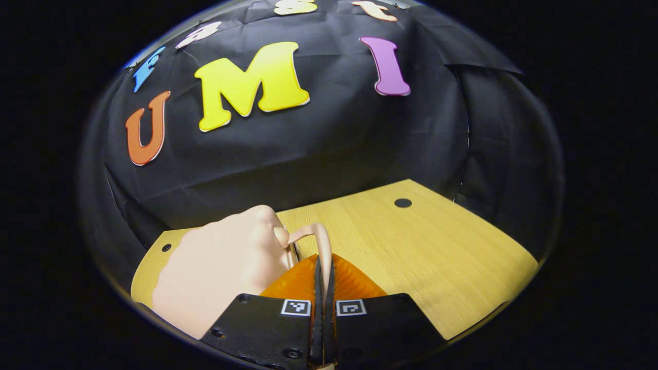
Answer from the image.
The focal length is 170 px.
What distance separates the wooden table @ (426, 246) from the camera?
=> About 27.4 centimetres from the camera.
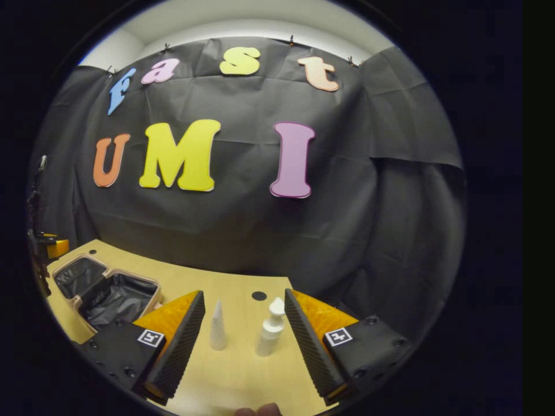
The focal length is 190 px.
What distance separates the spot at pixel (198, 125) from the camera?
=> About 69.2 centimetres from the camera.
